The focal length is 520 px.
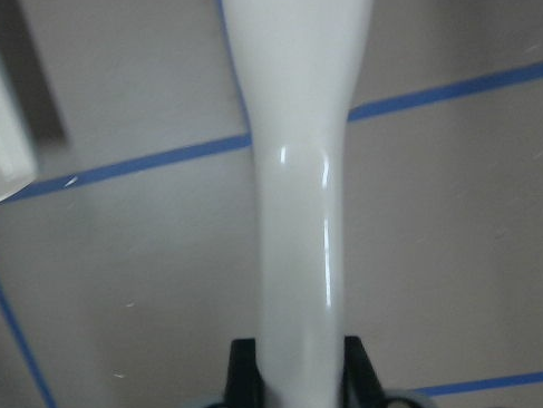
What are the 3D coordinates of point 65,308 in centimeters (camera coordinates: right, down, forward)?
(-16.9, 8.6, 42.3)

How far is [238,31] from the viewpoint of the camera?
13.0cm

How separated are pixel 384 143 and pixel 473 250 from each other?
103mm

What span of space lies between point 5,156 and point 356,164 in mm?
248

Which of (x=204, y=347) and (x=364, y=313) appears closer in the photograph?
(x=364, y=313)

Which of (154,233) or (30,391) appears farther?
(30,391)

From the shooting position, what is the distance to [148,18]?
0.32 m

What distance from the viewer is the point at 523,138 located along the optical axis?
33.4 cm

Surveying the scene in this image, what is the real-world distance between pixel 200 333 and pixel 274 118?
323 millimetres

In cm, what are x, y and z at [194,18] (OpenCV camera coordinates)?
(-4.8, -11.6, 31.8)

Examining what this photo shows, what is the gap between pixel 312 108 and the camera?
0.423 ft

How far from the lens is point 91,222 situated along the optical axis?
0.39 metres

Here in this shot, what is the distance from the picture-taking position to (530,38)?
309 millimetres

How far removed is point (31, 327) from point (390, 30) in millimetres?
366

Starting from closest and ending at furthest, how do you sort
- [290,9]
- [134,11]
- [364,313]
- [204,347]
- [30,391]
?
[290,9] < [134,11] < [364,313] < [204,347] < [30,391]

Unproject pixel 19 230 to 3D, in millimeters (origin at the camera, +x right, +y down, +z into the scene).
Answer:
(-195, 20, 396)

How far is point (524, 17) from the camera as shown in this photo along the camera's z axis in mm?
304

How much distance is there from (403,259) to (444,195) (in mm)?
55

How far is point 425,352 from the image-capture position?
0.41 metres

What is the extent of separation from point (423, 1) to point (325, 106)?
0.21 metres

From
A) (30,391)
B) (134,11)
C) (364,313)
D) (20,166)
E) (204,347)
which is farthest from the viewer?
(30,391)

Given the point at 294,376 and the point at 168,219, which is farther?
the point at 168,219

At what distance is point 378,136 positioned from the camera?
1.120ft
